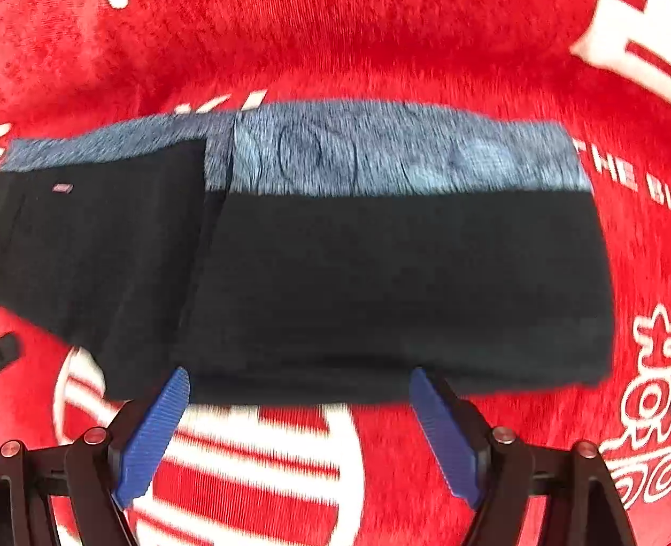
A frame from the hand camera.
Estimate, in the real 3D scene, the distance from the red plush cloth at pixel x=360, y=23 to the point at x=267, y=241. ~6.6 in
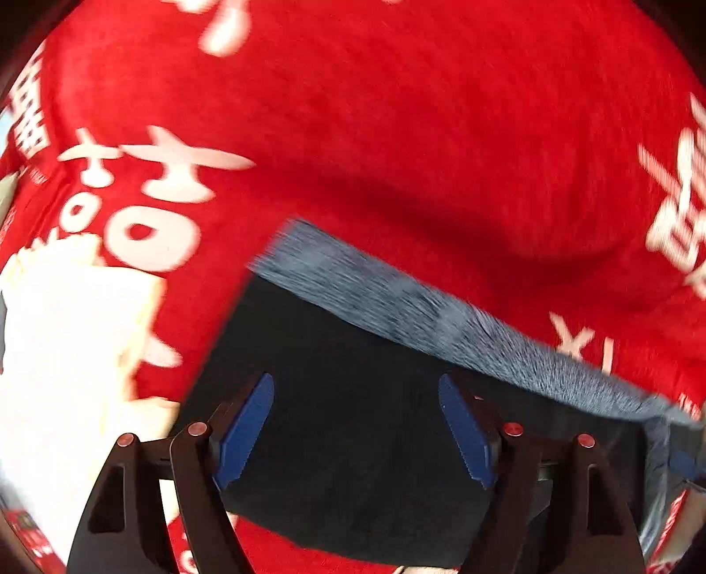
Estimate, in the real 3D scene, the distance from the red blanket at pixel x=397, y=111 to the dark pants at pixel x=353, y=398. ~7.0 in
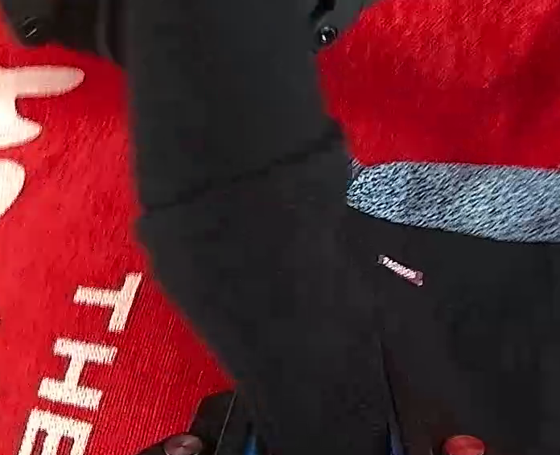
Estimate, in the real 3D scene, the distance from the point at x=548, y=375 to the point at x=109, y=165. ~9.4 in
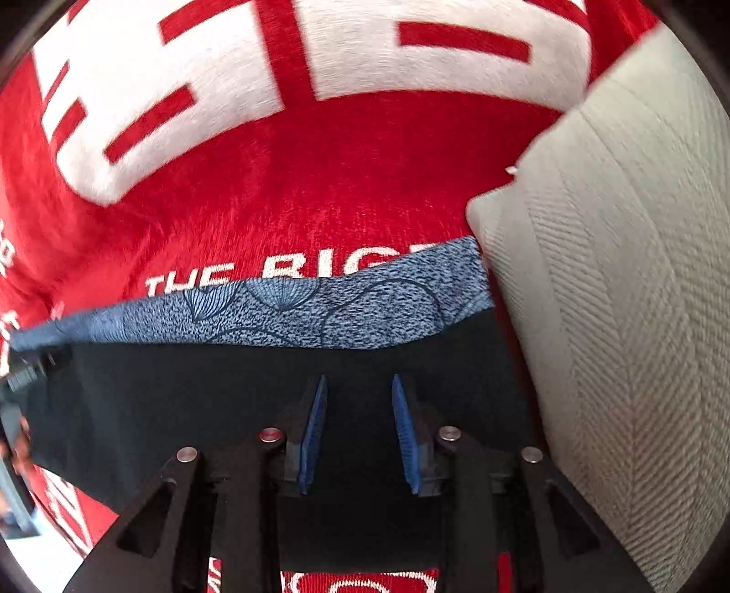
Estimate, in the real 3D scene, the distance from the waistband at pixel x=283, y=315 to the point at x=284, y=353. ~0.9 in
